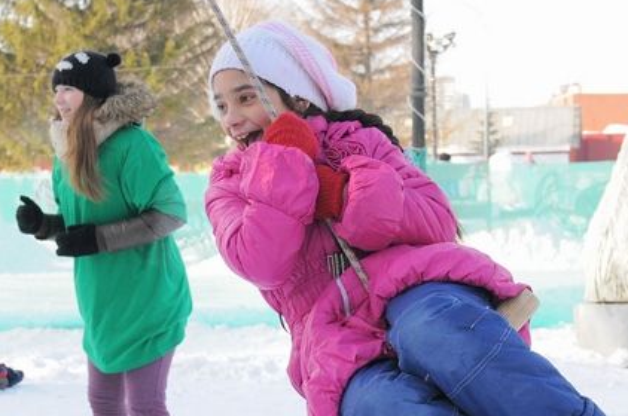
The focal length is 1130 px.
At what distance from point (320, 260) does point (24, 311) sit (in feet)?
30.5

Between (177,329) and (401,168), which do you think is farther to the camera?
(177,329)

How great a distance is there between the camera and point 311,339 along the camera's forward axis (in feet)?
8.96

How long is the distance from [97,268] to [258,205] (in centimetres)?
194

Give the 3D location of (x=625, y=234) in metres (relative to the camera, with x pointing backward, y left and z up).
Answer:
(-9.49, -2.62, -0.22)

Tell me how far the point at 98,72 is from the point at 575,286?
8.01 metres

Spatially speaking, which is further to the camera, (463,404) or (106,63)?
(106,63)

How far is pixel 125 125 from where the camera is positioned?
4.58 m

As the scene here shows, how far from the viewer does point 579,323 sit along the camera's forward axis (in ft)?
31.4

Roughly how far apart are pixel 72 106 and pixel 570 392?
8.86 ft

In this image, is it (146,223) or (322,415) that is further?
(146,223)

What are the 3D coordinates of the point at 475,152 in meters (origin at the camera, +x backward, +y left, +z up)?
(-54.49, -7.77, 2.67)

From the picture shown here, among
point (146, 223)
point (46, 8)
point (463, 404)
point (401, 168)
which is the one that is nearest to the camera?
point (463, 404)

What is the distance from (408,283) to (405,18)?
36.7 meters

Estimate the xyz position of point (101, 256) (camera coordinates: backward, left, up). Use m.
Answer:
(-4.50, 0.85, -0.19)

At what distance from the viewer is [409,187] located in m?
2.86

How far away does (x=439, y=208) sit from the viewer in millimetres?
2876

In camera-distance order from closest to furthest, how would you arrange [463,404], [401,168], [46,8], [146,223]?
[463,404]
[401,168]
[146,223]
[46,8]

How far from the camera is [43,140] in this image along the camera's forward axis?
3225 centimetres

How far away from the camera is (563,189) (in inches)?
543

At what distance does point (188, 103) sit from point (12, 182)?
19518 millimetres

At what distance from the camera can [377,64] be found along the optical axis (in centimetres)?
3890

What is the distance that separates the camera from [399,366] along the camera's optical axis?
2.62 metres
